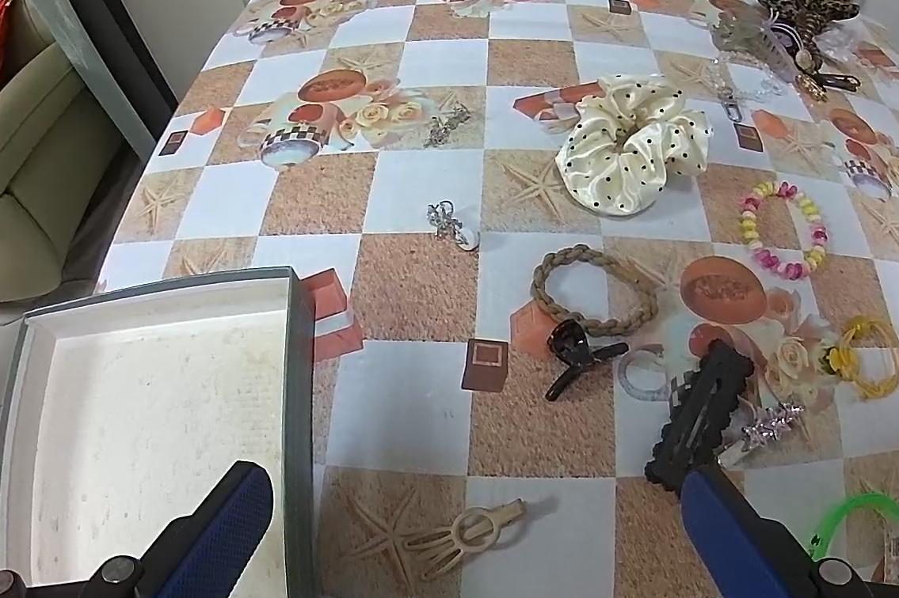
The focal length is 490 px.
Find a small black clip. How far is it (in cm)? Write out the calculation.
Location: (568, 339)
Edges: (556, 327), (585, 370)
Size in the image = sqrt((585 - 556)**2 + (370 - 327)**2) = 52 px
Actual size ~ 2.4 cm
Distance from the camera = focal length * actual size / size in the image = 490 * 2.4 / 52 = 22.6 cm
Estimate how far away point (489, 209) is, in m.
0.271
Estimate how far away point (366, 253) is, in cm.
26.3
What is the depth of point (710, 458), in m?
0.203
